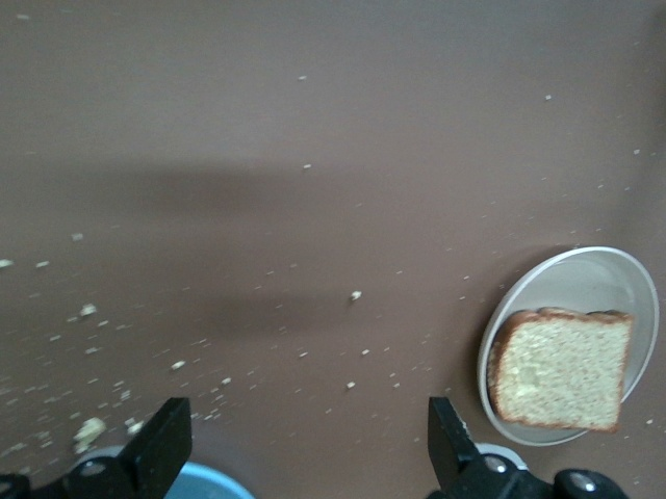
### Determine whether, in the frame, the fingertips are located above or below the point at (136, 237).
Below.

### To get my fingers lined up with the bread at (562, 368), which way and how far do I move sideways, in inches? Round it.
Right 9 in.

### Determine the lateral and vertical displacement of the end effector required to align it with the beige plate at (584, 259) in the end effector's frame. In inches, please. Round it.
Right 9 in, up 2 in.

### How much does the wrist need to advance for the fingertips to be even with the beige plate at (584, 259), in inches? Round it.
~8 in.

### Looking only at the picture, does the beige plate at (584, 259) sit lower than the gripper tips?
No.

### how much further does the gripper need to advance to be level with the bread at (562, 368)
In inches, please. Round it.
~8 in.

